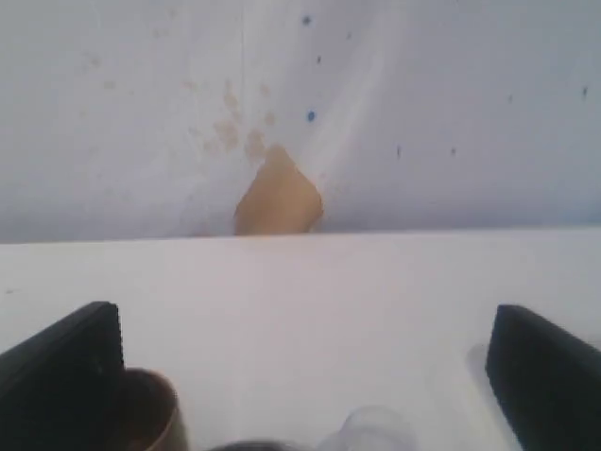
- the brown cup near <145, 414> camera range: 270 millimetres
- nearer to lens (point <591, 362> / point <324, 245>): point <591, 362>
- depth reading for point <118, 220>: 596 millimetres
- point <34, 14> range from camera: 477 millimetres
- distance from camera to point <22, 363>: 85 millimetres
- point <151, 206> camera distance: 591 millimetres
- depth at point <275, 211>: 609 millimetres
